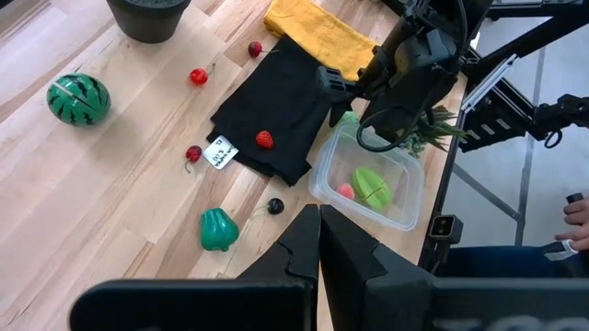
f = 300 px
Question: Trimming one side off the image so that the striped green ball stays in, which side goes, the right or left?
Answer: Right.

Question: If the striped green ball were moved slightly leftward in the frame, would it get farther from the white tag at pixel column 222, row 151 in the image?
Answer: Yes.

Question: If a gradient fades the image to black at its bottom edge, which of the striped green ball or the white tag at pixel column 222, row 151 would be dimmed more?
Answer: The white tag.

